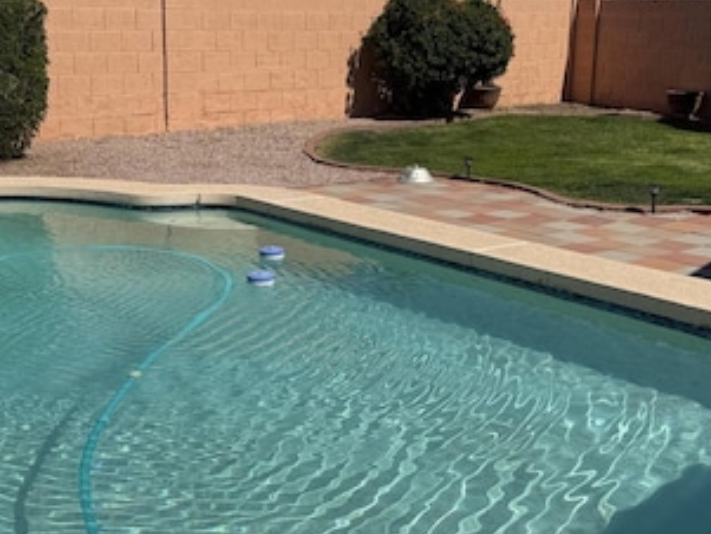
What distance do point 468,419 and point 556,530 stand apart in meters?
1.27

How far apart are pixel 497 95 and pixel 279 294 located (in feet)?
37.2

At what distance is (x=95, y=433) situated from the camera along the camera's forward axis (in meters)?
5.37

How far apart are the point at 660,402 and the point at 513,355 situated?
3.60ft

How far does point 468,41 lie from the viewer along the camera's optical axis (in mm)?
16839

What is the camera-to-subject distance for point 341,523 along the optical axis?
4.48 m

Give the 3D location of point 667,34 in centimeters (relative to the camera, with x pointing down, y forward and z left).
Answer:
(-430, 1877, -574)

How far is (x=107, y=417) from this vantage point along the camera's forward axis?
5.59 metres

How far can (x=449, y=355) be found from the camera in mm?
6712

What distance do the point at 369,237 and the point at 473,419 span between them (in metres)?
3.75

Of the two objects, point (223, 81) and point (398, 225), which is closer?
point (398, 225)

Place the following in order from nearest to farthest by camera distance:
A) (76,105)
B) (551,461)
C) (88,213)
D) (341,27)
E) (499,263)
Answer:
(551,461), (499,263), (88,213), (76,105), (341,27)

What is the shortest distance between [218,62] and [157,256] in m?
6.99

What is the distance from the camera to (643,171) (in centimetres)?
1232

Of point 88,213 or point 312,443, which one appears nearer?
point 312,443

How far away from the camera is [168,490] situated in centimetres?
476

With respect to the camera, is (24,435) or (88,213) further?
(88,213)

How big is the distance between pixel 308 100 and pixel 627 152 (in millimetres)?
5379

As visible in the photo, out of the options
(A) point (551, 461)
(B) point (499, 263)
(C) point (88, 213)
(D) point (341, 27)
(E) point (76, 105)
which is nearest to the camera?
(A) point (551, 461)

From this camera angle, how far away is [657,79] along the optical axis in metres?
19.0

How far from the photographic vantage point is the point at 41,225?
1033cm

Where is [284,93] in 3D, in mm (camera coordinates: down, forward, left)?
(-2825, 16362, 1154)

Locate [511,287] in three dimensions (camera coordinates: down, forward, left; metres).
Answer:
(0.15, 7.90, -1.20)
